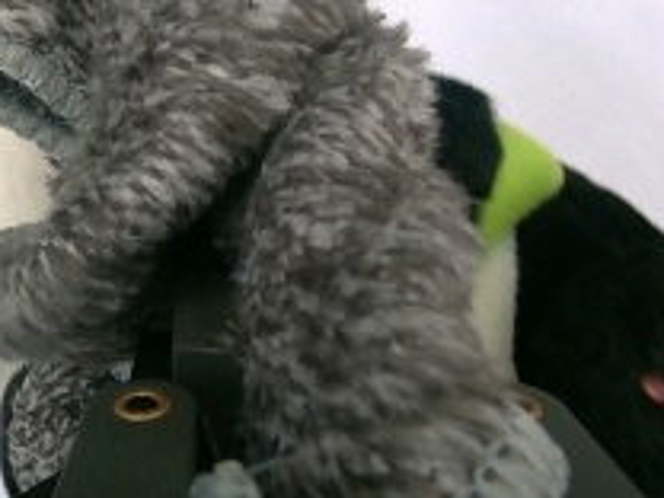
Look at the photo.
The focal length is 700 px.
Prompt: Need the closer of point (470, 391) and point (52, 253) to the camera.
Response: point (470, 391)

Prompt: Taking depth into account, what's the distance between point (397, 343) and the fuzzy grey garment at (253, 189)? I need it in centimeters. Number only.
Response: 2.9

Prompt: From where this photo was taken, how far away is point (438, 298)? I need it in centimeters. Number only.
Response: 7.0

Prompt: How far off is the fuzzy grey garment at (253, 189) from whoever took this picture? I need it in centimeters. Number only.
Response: 8.6

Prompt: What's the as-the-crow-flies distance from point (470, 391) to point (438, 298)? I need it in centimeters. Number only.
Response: 0.9

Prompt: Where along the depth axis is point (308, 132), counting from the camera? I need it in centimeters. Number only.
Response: 8.1

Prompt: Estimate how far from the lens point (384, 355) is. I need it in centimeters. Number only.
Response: 6.7

